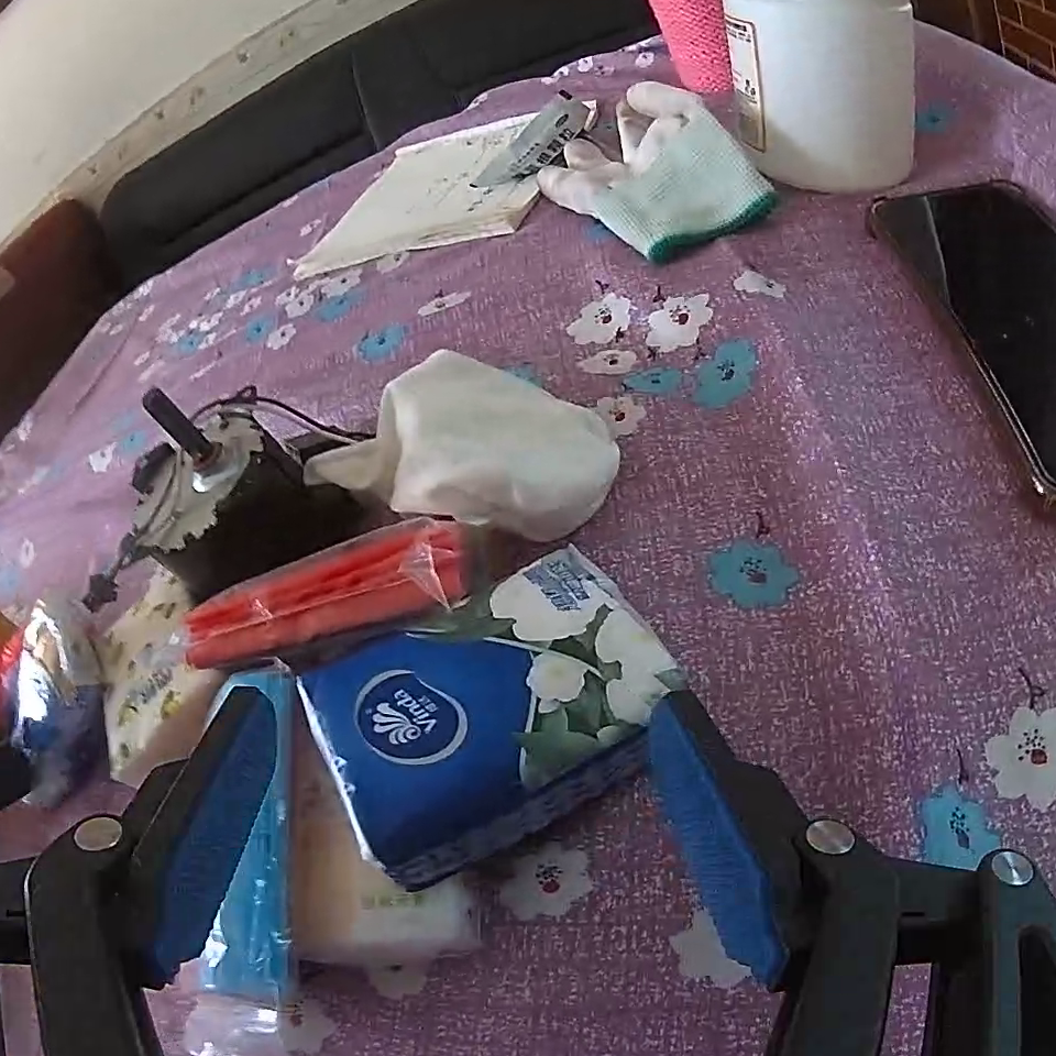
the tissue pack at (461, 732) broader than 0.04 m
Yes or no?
Yes.
